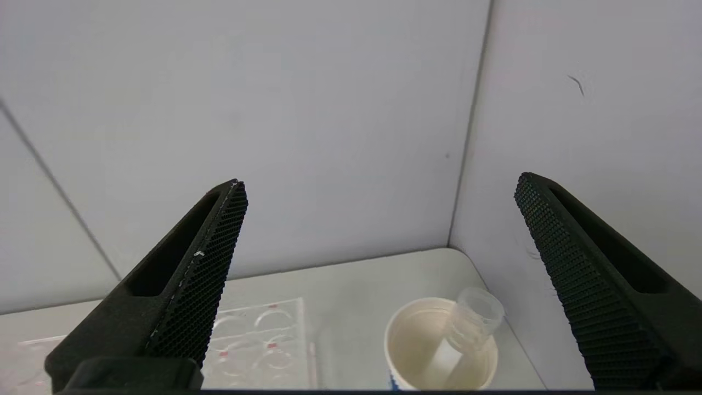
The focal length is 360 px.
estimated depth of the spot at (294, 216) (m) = 0.395
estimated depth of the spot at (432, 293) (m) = 0.392
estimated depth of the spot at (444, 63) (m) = 0.323
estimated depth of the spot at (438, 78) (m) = 0.331
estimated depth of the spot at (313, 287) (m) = 0.403
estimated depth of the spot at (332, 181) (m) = 0.376
